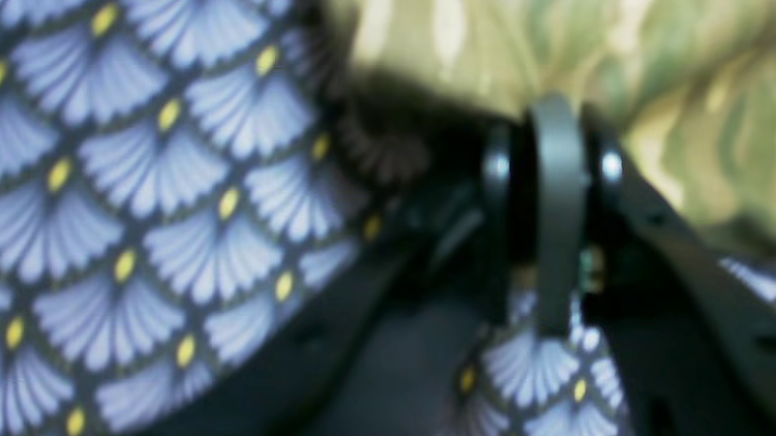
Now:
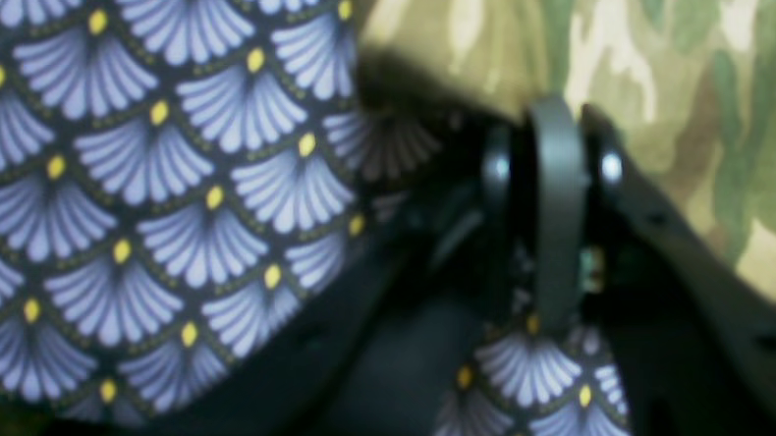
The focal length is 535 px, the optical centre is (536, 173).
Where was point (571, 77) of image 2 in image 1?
hidden
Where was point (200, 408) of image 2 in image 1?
on the gripper
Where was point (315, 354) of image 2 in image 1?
on the gripper
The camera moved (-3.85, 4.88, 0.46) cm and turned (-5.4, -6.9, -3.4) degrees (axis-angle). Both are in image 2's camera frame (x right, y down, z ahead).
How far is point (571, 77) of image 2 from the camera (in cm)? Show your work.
Match in image 1: hidden, so can't triangulate
Depth by eye ≈ 14.1 cm
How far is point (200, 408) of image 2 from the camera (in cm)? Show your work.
Match in image 1: it moves with the camera, so can't triangulate
Depth by eye ≈ 5.3 cm
